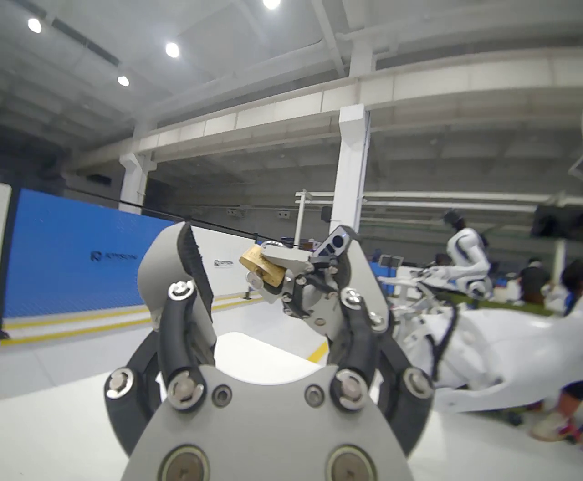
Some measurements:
how far apart the spot at pixel 474,39 and the spot at pixel 268,29
Measure in m.
=> 5.26 metres.
How far does the camera sit from the spot at pixel 434,76 in m?
=> 5.01 metres.
Distance between the spot at pixel 460,49 and the spot at pixel 312,260 please
Measure in m.
=> 8.48 metres.
Tell me how far into the scene the spot at pixel 312,260 sits, measured from the camera. Measure in m.
=> 0.21 metres.
